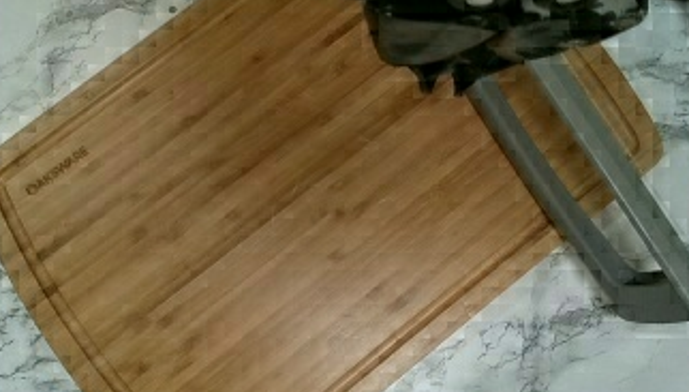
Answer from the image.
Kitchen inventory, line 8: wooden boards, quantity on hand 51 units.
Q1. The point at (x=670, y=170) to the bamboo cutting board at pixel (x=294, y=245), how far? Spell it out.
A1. twenty-seven centimetres

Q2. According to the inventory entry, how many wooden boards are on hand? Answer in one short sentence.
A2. There are 51 units on hand.

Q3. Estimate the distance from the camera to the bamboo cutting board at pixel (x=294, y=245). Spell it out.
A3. forty-five centimetres

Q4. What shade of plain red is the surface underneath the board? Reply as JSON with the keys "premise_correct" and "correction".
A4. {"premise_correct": false, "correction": "The surface is not plain red; it is whitish with grey marble-like veining."}

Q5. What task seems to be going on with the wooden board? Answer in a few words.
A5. Possibly gripping or moving it

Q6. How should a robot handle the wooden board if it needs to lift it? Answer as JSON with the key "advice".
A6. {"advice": "Grip it firmly by an edge and keep it level, since it is wide and flat and could tilt or slip."}

